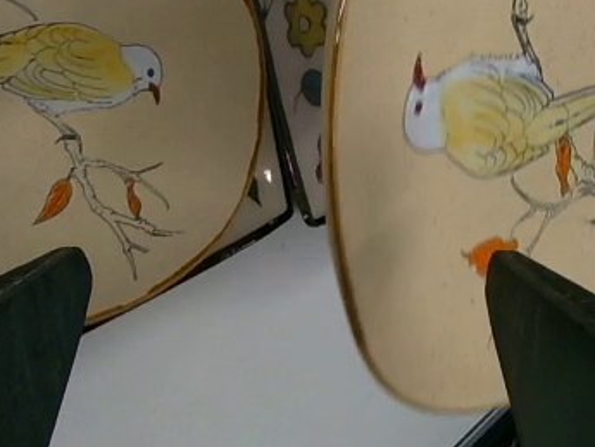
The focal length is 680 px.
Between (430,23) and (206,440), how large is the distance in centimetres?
27.7

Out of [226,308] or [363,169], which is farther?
[226,308]

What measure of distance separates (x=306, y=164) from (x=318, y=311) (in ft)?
0.31

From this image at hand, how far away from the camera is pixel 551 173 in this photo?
22.4 centimetres

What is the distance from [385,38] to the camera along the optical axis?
157mm

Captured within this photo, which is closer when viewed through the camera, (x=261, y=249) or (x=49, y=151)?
(x=49, y=151)

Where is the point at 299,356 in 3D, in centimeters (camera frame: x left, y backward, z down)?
(-0.1, -40.5, 7.8)

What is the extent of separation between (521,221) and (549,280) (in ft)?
0.34

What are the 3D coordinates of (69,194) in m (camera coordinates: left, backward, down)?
(0.095, -0.283, -0.012)

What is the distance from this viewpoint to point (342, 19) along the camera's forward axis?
14.2cm

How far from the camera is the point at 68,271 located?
14.0cm

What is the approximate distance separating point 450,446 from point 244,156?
30.7 centimetres

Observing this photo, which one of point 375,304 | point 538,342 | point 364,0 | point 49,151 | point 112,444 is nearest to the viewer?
point 538,342

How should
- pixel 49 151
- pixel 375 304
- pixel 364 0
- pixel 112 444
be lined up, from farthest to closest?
pixel 112 444 → pixel 49 151 → pixel 375 304 → pixel 364 0

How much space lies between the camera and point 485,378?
205 millimetres

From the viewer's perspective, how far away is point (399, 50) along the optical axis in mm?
162

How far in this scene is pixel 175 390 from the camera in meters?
0.35

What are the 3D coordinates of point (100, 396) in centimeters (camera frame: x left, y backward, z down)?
(9.4, -33.0, 8.2)

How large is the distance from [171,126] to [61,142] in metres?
0.05

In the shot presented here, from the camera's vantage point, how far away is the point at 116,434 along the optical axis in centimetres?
33.9

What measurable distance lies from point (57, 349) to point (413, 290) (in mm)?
92

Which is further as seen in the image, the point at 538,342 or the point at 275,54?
the point at 275,54

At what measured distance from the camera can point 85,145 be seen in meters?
0.28
